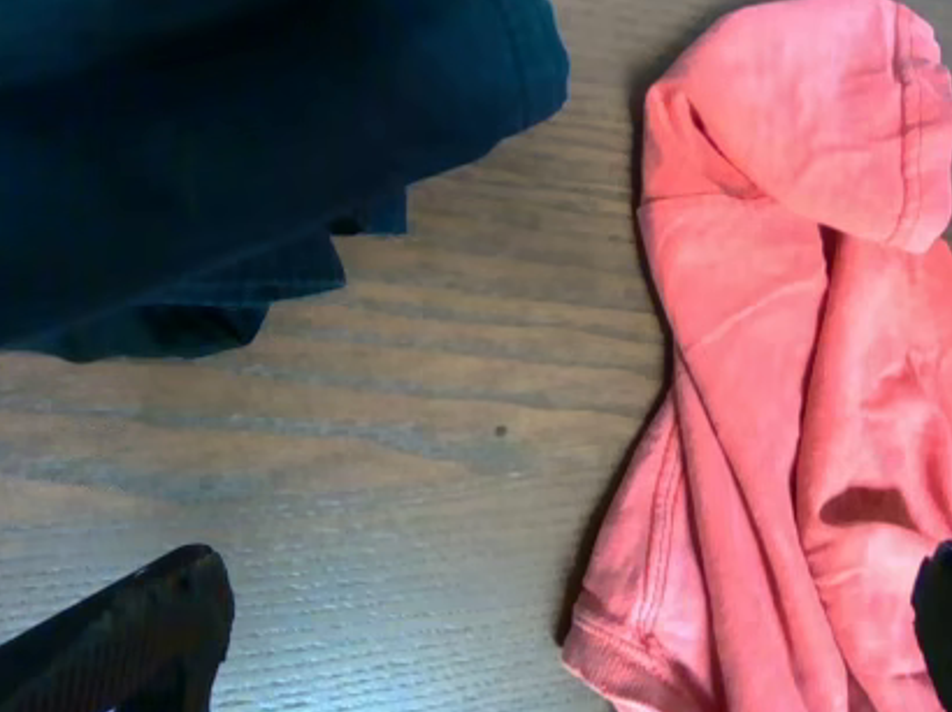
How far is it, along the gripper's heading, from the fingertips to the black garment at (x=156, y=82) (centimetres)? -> 5.4
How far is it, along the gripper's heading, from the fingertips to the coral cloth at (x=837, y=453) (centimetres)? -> 14.1
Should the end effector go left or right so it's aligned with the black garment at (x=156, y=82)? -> left
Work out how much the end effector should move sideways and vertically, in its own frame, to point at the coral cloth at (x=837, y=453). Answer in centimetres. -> 8.9 right / 8.3 down
